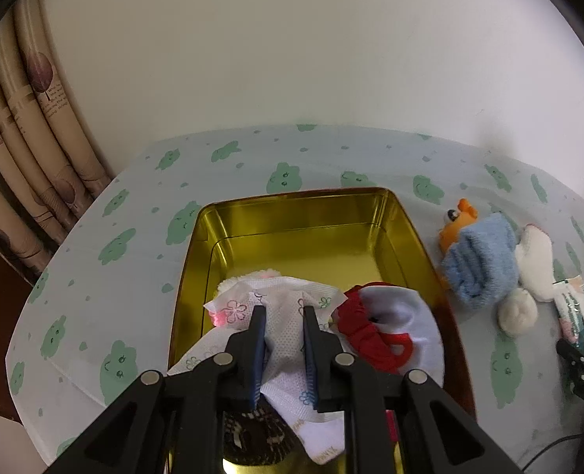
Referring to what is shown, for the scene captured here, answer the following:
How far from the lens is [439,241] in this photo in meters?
0.204

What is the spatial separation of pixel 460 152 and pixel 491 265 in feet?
1.031

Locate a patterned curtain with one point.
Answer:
(16, 142)

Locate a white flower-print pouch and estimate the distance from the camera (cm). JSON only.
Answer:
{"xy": [283, 330], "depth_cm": 11.0}

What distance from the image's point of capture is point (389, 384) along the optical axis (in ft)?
0.211

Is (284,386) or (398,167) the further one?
(398,167)

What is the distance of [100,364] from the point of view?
15.1 centimetres

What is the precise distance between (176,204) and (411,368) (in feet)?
1.033

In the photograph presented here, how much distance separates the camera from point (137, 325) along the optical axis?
0.184 m

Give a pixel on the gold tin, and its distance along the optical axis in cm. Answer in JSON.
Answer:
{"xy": [287, 228], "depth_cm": 24.1}

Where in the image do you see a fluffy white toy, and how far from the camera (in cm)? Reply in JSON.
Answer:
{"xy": [244, 281], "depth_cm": 13.9}

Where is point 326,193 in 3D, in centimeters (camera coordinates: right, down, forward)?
(3.1, -3.9, 21.2)

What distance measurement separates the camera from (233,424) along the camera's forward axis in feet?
0.362

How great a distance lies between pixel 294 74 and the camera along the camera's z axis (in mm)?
331

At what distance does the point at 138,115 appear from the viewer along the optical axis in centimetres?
42.6

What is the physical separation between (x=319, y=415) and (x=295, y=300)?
0.061 metres

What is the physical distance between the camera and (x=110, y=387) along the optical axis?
0.138 metres

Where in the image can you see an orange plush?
(458,224)

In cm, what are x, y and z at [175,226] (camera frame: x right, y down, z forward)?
(-14.1, -1.4, 27.0)

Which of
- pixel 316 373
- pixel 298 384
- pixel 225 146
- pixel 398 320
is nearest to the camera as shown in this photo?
pixel 316 373

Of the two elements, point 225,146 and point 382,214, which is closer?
point 382,214

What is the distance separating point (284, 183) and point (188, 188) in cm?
13.9
